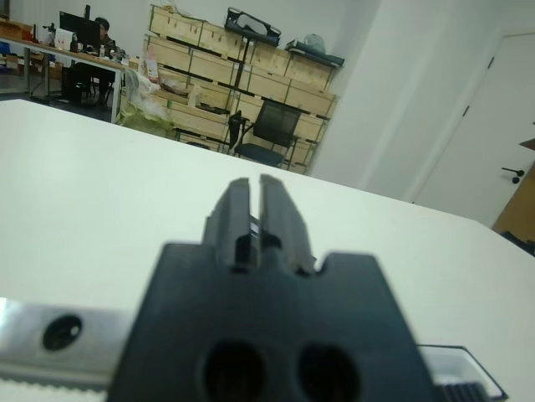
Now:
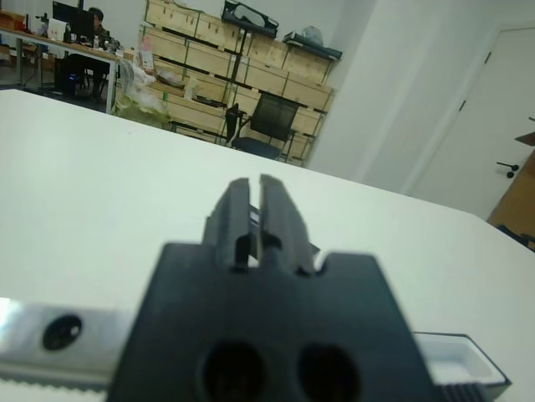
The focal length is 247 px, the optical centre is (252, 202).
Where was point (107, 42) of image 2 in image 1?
[113, 51]
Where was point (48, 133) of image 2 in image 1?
[51, 142]
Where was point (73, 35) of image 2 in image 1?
[79, 44]
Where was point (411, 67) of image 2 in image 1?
[413, 73]
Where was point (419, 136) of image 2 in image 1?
[422, 141]
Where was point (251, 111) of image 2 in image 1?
[253, 118]
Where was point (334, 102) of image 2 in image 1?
[337, 108]
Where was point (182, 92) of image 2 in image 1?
[186, 100]
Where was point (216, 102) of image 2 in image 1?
[219, 109]
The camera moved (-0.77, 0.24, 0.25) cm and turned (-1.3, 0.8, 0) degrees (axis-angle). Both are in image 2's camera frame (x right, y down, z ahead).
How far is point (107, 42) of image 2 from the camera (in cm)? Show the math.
In image 1: (113, 51)
Lens distortion: small
Without the rotation = (113, 51) rotated by (1.3, -0.8, 0) degrees = (106, 42)
Parallax in x = 106 − 107 = -1 px, too small to triangulate
Estimated depth ≈ 321.9 cm
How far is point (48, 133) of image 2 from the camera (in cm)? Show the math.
In image 1: (51, 142)
Lens distortion: small
Without the rotation = (51, 142) rotated by (1.3, -0.8, 0) degrees = (44, 135)
Parallax in x = 44 − 48 = -4 px, too small to triangulate
Estimated depth ≈ 40.3 cm
